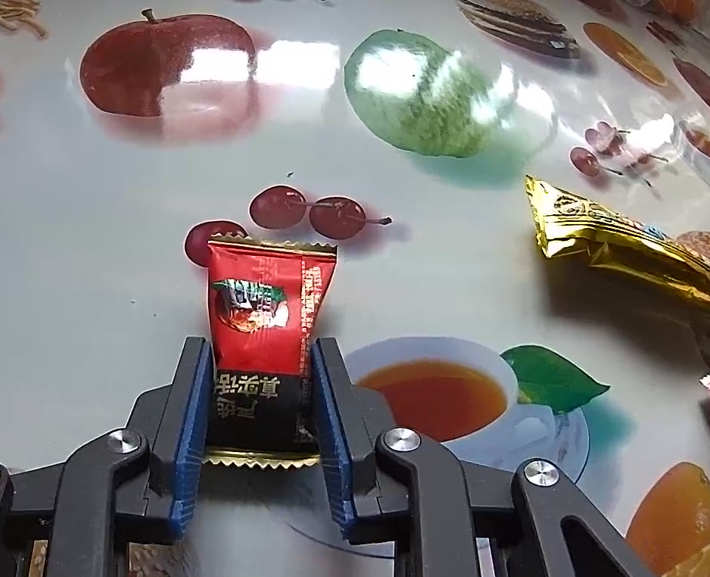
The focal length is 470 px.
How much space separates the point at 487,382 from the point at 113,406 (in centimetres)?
11.1

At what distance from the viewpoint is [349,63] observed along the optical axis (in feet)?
0.651

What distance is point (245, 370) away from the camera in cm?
11.3

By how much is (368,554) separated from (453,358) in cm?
6.4

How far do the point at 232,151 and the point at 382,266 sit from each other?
6.9cm

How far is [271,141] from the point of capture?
168 millimetres

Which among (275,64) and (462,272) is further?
(275,64)

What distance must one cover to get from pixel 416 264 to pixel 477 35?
0.543 ft

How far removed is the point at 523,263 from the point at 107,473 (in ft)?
0.488

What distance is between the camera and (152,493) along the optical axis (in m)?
0.069

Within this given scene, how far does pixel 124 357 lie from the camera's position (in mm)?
121

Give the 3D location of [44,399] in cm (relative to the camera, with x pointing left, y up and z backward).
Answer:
(8.6, -3.5, -10.9)

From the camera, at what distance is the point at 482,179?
18.0 centimetres

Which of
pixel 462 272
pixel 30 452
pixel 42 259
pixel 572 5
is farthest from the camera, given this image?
pixel 572 5

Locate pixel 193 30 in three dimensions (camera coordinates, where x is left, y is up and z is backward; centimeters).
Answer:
(7.5, 12.6, -19.2)

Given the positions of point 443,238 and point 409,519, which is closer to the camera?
point 409,519

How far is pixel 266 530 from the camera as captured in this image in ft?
0.361

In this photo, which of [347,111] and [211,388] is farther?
[347,111]

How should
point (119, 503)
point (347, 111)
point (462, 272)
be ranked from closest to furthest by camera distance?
point (119, 503)
point (462, 272)
point (347, 111)

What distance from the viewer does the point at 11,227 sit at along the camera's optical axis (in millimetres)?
128

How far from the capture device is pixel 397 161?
175 mm

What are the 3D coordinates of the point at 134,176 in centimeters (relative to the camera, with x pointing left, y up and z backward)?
(7.8, 3.9, -14.8)

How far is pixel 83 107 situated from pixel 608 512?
0.253 meters
